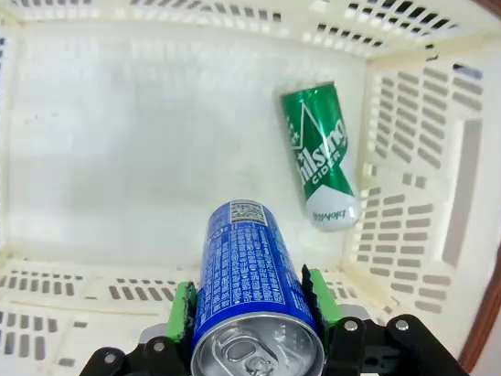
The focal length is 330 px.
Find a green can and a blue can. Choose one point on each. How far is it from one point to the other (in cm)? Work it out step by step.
Green can: at (321, 156), depth: about 27.7 cm
Blue can: at (249, 261), depth: about 14.7 cm
Gap across the image: about 9.5 cm
Depth gap = 27.7 - 14.7 = 13.0 cm
Straight-line distance = sqrt(gap across the image^2 + depth gap^2) = sqrt(9.5^2 + 13.0^2) = 16.1 cm
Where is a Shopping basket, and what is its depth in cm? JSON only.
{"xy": [419, 208], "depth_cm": 24.3}
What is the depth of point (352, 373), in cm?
8.6
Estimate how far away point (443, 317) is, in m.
0.197
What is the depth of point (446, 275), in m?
0.204
